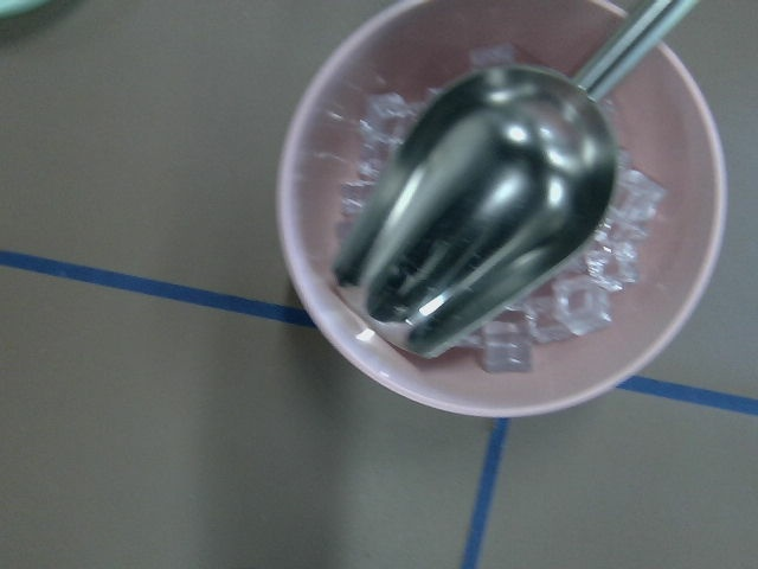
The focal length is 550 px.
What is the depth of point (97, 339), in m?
0.35
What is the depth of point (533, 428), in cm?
34.4
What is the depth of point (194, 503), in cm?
34.8
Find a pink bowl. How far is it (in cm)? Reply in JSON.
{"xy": [409, 50], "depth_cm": 28.9}
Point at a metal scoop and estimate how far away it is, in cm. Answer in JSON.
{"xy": [495, 189], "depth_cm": 25.8}
